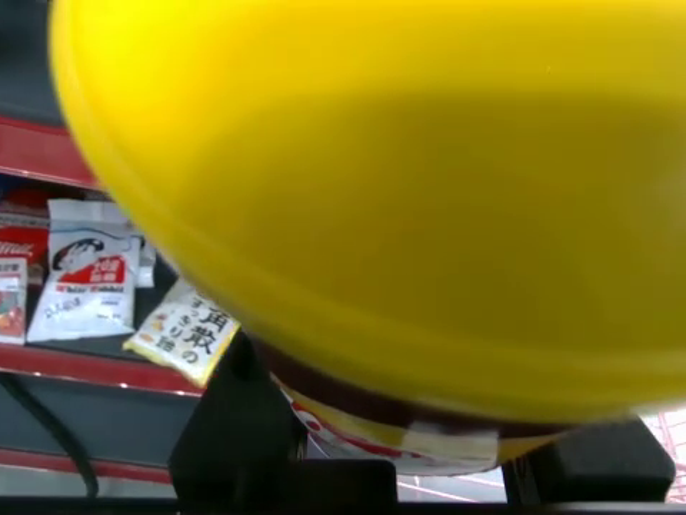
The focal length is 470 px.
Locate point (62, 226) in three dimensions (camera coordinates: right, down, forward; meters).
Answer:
(-0.412, -0.045, 0.716)

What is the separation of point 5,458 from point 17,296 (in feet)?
1.487

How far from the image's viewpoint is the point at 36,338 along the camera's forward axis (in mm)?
658

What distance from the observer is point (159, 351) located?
653 millimetres

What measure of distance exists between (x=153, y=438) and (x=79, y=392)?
7.22 inches

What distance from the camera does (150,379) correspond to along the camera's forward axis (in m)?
0.664

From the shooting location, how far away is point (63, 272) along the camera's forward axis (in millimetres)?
682

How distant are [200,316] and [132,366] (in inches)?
4.34

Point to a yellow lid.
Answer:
(455, 186)

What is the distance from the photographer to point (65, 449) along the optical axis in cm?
93.4

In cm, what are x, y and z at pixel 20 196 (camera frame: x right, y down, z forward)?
(-51.9, -9.8, 78.6)

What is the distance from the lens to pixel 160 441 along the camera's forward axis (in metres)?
0.972

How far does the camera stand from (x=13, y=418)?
0.954 meters

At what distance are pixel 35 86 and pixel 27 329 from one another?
433 mm

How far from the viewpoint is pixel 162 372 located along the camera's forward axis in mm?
659
